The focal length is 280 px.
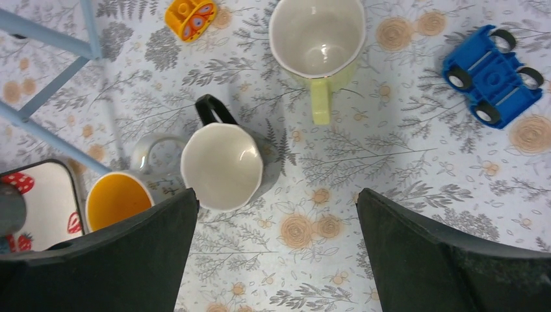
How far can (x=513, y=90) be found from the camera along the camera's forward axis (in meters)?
0.277

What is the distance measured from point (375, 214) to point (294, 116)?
24.8 cm

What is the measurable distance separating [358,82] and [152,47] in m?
0.296

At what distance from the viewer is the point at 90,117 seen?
1.427 feet

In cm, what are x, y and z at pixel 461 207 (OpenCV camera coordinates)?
(20.5, 5.4, 31.2)

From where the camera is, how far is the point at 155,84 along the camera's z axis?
404 mm

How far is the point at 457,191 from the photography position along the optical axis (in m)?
0.313

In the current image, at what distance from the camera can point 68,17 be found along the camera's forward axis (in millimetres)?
440

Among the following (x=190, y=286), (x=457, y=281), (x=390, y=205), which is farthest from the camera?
(x=190, y=286)

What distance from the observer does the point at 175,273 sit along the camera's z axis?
0.388ft

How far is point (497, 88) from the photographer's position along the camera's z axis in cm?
27.7

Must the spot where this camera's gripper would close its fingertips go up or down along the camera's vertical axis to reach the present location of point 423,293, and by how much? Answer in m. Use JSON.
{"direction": "down", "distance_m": 0.021}

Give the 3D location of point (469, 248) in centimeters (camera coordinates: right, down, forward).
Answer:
(4.7, 2.2, 6.8)

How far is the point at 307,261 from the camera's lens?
357 millimetres

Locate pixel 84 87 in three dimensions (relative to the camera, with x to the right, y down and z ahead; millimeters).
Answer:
(-303, -113, 436)

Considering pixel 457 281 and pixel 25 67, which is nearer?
pixel 457 281

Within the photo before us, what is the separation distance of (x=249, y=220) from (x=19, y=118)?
10.75 inches

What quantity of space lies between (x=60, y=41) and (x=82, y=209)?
24.6 cm

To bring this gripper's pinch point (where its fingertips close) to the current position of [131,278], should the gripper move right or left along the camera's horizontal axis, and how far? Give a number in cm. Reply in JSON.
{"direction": "left", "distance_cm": 4.3}

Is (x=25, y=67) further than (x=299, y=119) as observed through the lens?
Yes

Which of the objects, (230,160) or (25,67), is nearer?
(230,160)

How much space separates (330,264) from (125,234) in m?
0.308

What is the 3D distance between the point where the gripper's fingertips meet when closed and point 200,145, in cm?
14.4

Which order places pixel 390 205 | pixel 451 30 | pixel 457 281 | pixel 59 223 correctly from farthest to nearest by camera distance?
pixel 59 223, pixel 451 30, pixel 390 205, pixel 457 281

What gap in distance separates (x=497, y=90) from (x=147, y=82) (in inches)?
16.99

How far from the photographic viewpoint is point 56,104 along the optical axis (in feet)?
1.481

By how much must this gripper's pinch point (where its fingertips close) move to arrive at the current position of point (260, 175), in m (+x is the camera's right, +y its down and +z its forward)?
(-0.015, -0.004, 0.100)
